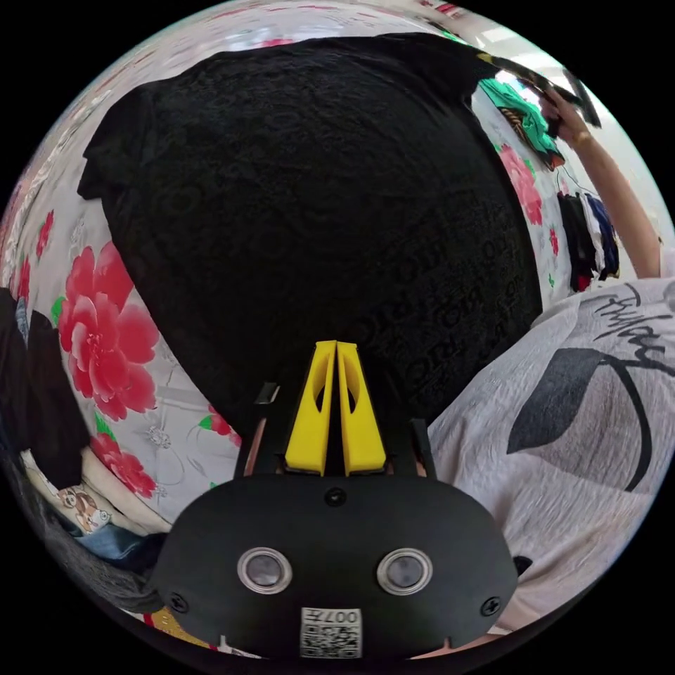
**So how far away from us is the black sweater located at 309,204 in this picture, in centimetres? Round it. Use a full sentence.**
The black sweater located at 309,204 is at a depth of 15 cm.

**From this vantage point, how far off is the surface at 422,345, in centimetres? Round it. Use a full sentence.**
In this image, the depth of the surface at 422,345 is roughly 22 cm.

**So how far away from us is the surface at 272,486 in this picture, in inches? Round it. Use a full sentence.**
The camera is separated from the surface at 272,486 by 2 in.

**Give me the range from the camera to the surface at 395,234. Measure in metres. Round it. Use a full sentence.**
Along the camera's viewing axis, the surface at 395,234 is 0.18 m out.

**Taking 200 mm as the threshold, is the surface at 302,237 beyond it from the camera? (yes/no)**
No.

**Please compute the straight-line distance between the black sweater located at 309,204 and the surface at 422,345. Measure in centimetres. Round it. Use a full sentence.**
Measured point to point, the black sweater located at 309,204 and the surface at 422,345 are 19 cm apart.

